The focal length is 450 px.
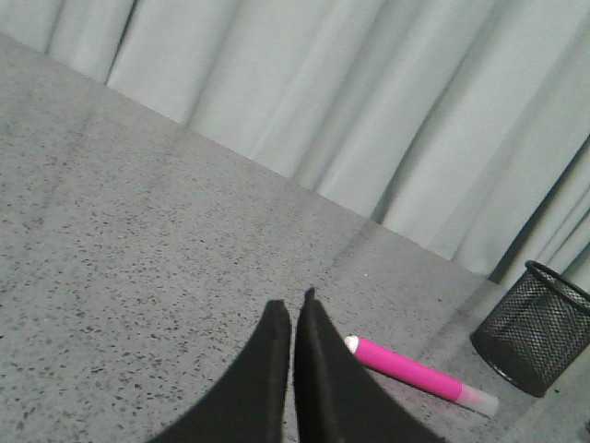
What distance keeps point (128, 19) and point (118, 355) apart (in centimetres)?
44.5

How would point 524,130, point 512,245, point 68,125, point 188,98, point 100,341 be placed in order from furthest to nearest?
1. point 512,245
2. point 524,130
3. point 188,98
4. point 68,125
5. point 100,341

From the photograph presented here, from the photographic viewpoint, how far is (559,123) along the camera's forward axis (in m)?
0.67

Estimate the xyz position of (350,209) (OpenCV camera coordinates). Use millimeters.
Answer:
(80, 9, 660)

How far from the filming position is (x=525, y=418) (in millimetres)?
373

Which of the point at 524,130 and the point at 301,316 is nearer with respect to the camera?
the point at 301,316

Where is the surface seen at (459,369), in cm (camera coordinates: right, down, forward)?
(13.9, 14.1, 38.9)

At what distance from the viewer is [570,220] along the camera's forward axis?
2.326 ft

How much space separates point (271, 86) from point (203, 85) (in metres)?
0.09

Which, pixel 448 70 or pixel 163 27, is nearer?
pixel 163 27

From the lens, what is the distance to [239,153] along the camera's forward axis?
0.61 m

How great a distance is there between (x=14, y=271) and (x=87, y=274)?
35mm

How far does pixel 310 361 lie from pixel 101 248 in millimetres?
226

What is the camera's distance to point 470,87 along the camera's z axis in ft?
2.00

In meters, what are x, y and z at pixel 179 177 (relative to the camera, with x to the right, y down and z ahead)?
(-0.111, -0.024, 0.433)

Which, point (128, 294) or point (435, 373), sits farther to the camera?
point (435, 373)

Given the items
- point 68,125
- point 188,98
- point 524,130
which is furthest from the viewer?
point 524,130

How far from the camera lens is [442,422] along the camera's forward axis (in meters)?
0.31

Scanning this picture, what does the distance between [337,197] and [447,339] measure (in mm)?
268

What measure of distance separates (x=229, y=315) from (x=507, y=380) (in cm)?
28.3

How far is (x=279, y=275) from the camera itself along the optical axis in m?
0.37

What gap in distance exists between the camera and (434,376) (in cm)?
32.9

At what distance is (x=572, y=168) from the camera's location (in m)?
0.69
